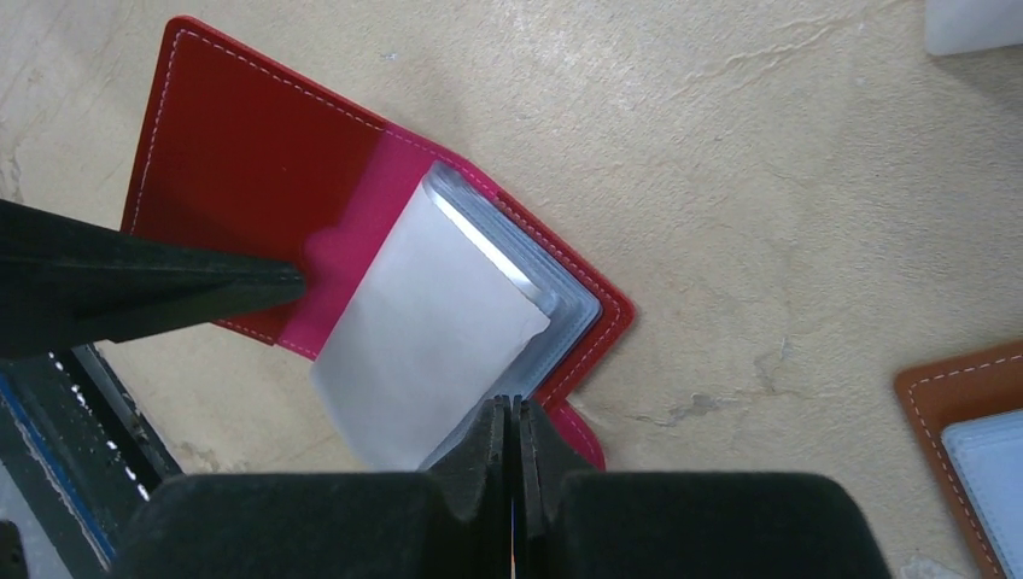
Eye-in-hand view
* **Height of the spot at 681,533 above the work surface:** 118 mm
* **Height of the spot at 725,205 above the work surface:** 0 mm
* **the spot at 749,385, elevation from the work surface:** 0 mm
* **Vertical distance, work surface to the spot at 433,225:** 20 mm
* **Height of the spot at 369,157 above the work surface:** 22 mm
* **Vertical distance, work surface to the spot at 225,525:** 132 mm
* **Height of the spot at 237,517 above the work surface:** 131 mm
